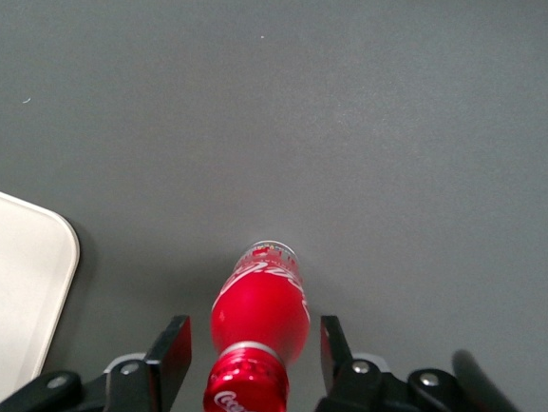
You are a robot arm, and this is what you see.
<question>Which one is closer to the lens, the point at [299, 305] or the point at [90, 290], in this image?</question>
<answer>the point at [299, 305]</answer>
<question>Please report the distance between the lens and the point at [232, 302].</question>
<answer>15.8 centimetres</answer>
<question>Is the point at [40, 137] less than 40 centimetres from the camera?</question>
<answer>yes</answer>
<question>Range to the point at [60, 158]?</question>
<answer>29.1 centimetres</answer>
